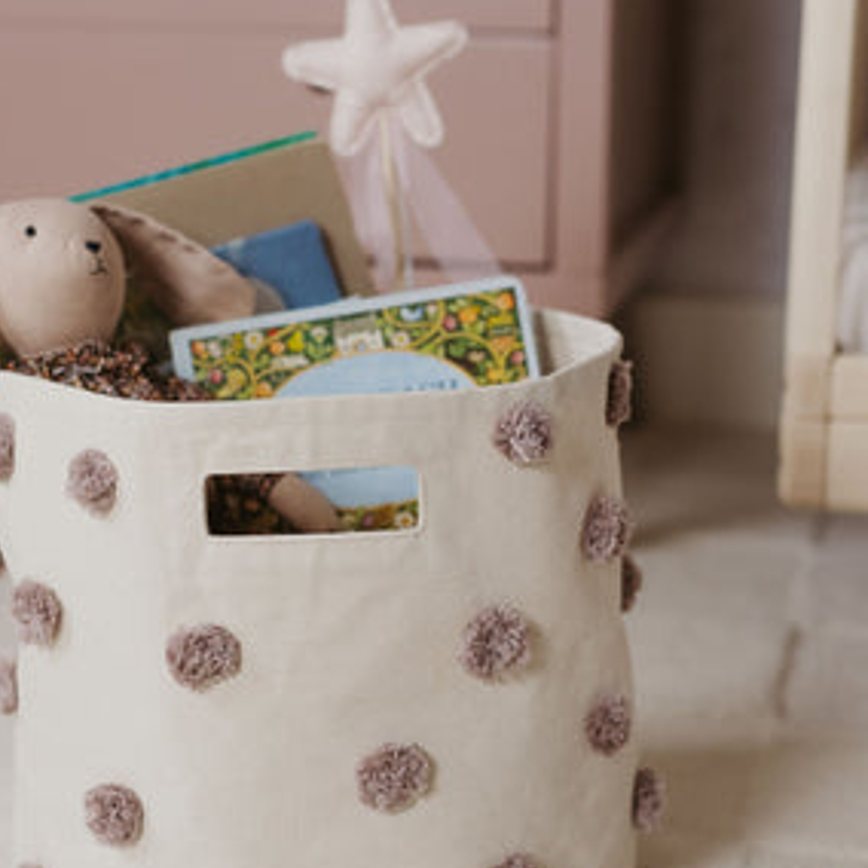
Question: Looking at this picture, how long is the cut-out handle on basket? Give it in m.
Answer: 0.11

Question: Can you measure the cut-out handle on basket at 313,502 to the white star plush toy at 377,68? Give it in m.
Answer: 0.36

